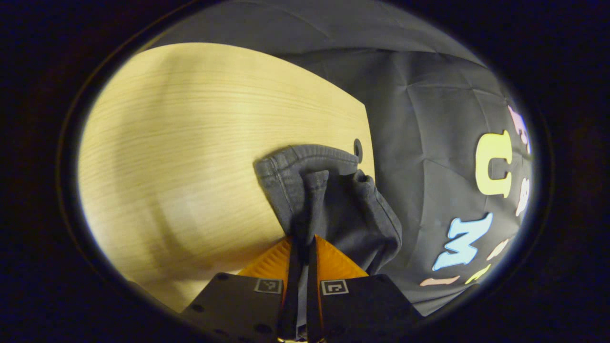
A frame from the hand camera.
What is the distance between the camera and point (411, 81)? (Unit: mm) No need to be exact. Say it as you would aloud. Four hundred sixty-five millimetres.
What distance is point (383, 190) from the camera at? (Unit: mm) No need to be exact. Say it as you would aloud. Six hundred thirty-four millimetres.
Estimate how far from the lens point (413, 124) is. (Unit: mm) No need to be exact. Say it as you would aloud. Five hundred twenty millimetres.
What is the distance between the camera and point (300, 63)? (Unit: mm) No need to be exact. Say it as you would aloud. Seven hundred eleven millimetres.
